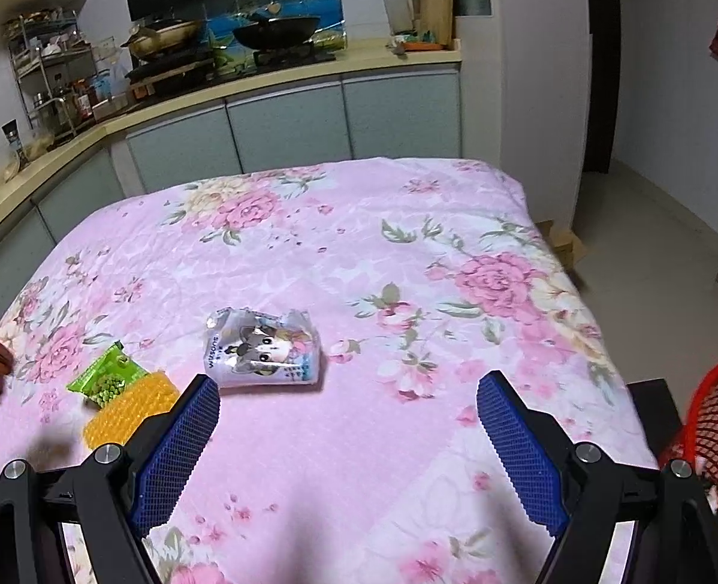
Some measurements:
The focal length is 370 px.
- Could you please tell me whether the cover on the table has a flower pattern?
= Yes, it does.
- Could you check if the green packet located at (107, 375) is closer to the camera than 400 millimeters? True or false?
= true
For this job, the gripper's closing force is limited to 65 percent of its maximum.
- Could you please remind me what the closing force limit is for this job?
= The closing force limit is 65 percent of the gripper's maximum.
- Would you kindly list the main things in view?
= I can see a cartoon-printed pack, a green packet, a yellow sponge-like block, a floral tablecloth, pans, cabinets and a red basket.
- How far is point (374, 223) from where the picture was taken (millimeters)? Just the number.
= 366
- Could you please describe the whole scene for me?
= A table with a pink floral cover stands in a kitchen, holding a cartoon-printed pack, a small green packet and a yellow textured block. Behind it, a curved counter with pale cabinets carries pans and a stove. Two black gripper fingers with blue pads reach in from the bottom of the view.
